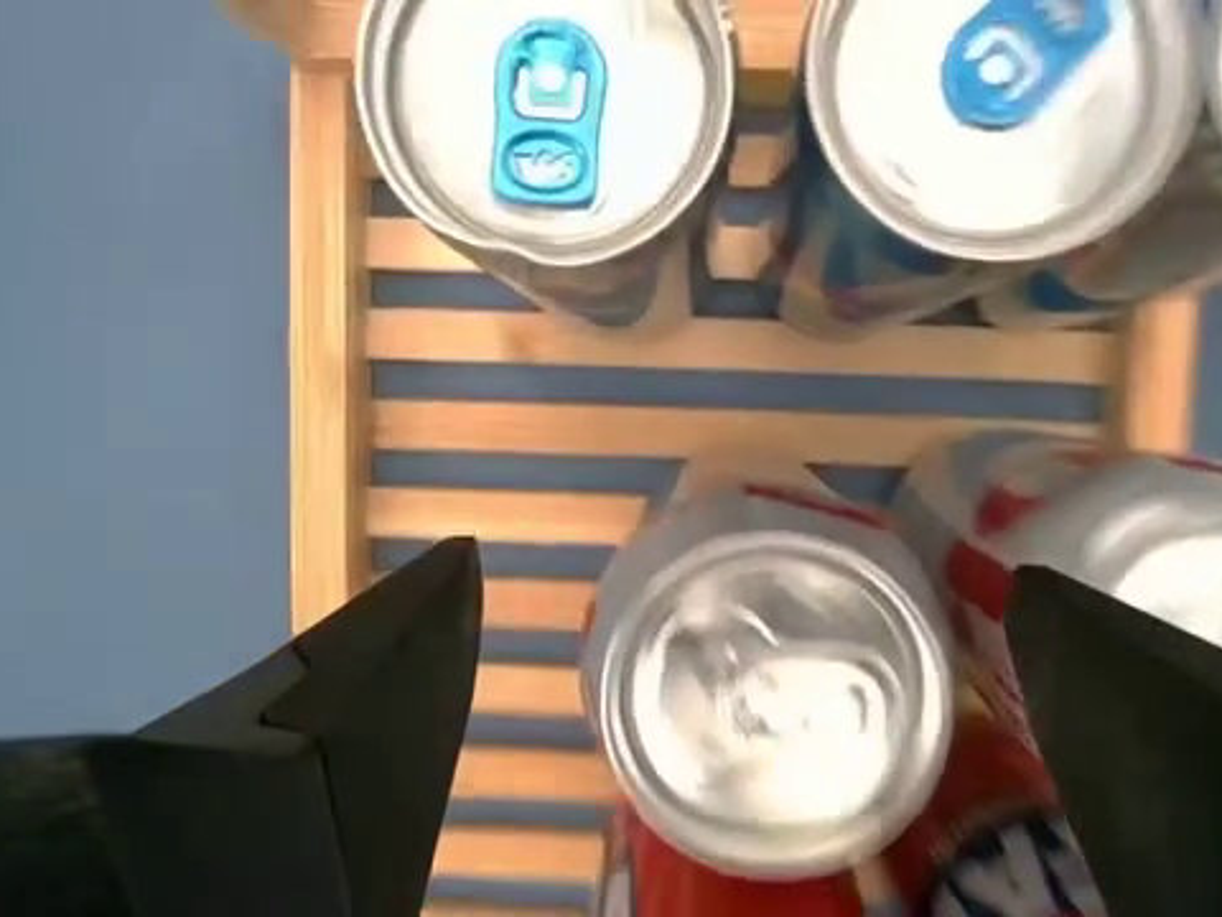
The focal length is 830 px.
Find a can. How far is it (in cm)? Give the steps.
Pixel: (543, 105)
Opposite edges: (380, 164), (724, 164)
Span in the image = 724 - 380 = 344 px
Actual span ≈ 3.6 cm
Distance from the camera = focal length × actual span / span in the image = 830 × 3.6 / 344 = 8.7 cm
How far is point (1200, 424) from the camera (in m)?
0.23
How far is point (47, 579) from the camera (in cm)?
24.3
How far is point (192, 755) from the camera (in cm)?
4.3
